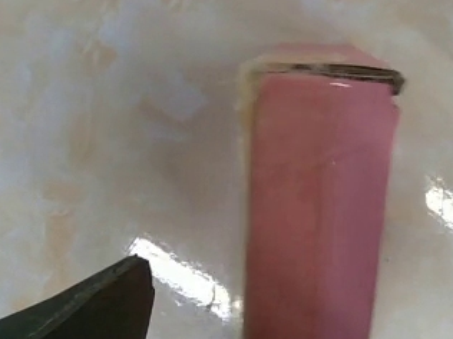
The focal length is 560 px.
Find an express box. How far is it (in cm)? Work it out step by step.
Pixel: (316, 283)
Endpoints: (243, 297), (372, 309)
Span in pixels = sqrt((372 - 243)**2 + (309 - 297)**2) = 130 px
Actual span ~ 2.4 cm
Depth = focal length * actual span / span in pixels = 560 * 2.4 / 130 = 10.3 cm
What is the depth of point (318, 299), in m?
0.102
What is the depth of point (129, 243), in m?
0.188
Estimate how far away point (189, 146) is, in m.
0.178
